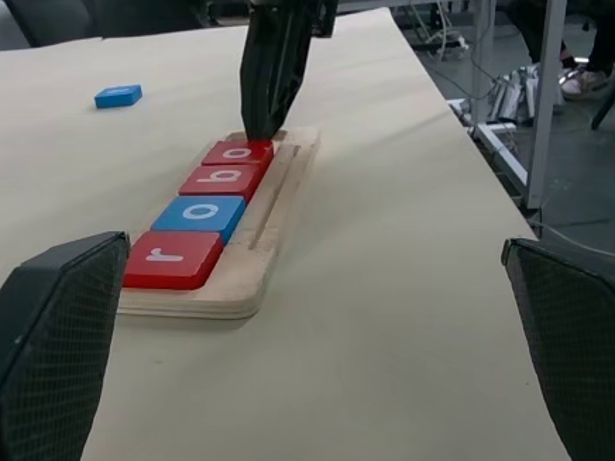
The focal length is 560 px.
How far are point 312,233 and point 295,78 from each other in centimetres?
11.0

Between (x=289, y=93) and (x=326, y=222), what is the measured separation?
0.096m

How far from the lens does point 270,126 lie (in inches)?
11.22

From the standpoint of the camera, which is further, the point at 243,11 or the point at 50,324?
the point at 243,11

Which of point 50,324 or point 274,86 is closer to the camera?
point 50,324

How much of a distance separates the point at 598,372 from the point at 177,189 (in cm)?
22.2

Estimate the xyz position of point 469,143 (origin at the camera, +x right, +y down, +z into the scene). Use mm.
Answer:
(84, -46, 292)

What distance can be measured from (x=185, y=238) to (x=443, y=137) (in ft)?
0.535

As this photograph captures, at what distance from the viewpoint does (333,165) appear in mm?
274

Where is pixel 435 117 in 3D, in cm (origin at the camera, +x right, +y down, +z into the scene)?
(7.4, -6.7, 32.7)

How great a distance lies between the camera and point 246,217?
22.2 cm

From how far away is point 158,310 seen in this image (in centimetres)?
17.6

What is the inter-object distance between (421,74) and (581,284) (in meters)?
0.374

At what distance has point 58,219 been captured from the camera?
0.834ft

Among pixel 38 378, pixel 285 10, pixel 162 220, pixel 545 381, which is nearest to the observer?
pixel 38 378

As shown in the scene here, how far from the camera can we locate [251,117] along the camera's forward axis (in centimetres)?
28.3

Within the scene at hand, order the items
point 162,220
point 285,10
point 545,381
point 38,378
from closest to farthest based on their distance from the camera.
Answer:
1. point 38,378
2. point 545,381
3. point 162,220
4. point 285,10

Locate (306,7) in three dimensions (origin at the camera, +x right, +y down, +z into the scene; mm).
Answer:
(-1, -112, 273)

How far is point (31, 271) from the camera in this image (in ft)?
0.239

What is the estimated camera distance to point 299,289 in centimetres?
18.8

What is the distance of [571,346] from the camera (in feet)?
0.268

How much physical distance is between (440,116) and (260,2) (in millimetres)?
127

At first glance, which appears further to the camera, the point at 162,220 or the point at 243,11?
the point at 243,11
